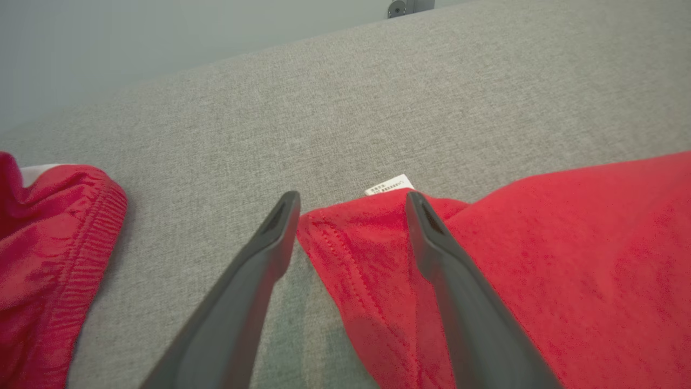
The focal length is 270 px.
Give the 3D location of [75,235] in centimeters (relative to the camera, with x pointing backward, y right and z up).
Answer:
(-11.3, -12.1, -2.1)

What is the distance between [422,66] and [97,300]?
220mm

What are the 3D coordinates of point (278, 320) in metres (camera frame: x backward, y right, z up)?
(-0.111, -0.028, -0.056)

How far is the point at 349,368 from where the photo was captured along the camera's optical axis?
0.331 ft

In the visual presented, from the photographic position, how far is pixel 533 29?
0.583 feet

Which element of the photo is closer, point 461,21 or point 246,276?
point 246,276

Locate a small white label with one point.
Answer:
(390, 184)

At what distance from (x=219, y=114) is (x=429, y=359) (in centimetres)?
17.2

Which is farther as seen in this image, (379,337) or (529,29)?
(529,29)

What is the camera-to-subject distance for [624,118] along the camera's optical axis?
0.14 m

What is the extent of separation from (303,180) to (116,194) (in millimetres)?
98

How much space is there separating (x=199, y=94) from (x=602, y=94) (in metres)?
0.25

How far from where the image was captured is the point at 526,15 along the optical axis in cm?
18.8

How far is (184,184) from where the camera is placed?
0.477ft

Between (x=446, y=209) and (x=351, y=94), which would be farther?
(x=351, y=94)

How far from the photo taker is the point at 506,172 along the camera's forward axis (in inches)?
5.12

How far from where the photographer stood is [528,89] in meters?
0.15

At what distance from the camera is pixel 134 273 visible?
125 mm
